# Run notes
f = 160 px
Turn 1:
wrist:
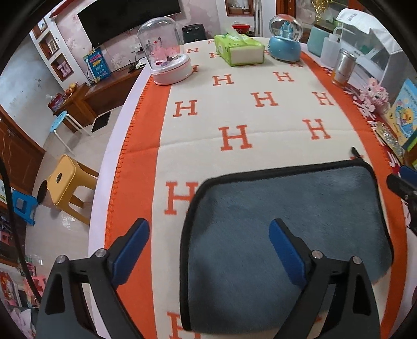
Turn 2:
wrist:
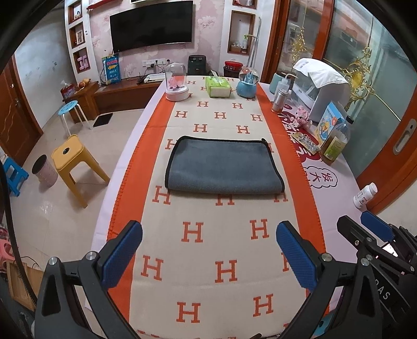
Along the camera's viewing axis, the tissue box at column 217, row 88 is 63.5 cm out.
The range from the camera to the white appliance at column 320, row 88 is 48.6 cm.
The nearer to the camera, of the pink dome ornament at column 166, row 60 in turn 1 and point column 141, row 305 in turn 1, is point column 141, row 305 in turn 1.
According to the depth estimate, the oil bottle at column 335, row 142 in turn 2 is 40.9 cm from the camera.
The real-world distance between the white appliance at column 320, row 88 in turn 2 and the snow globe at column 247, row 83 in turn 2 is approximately 34.6 cm.
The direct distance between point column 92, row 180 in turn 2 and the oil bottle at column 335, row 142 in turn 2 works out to 173.6 cm.
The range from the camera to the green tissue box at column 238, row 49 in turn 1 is 29.0 cm.
